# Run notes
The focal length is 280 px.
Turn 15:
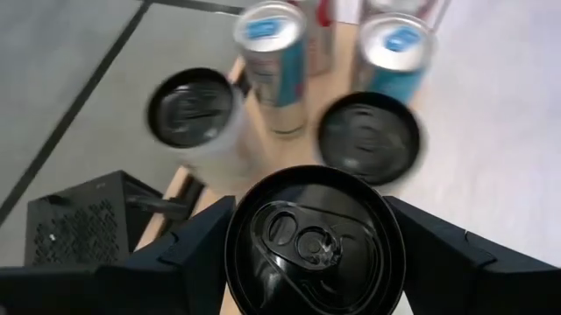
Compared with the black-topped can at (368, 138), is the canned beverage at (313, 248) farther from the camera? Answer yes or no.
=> no
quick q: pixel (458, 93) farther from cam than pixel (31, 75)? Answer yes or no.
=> no
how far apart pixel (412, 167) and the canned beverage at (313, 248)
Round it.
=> My estimate is 0.08 m.
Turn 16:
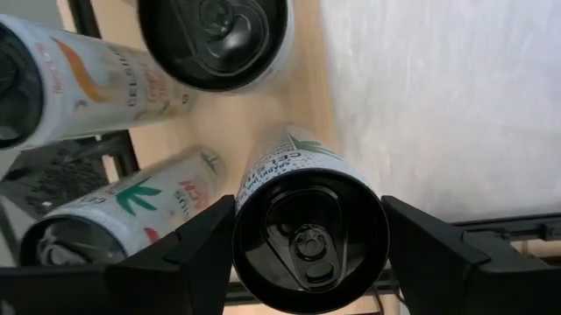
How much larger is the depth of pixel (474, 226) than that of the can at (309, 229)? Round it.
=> Something like 0.19 m.
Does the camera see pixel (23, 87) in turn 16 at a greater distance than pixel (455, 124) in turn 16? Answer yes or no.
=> no
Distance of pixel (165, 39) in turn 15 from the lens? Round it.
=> It's about 1.68 m away.
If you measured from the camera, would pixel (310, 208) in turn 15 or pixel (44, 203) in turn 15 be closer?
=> That would be pixel (310, 208) in turn 15.
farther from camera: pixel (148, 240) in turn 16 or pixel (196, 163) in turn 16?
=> Pixel (196, 163) in turn 16 sits farther back.
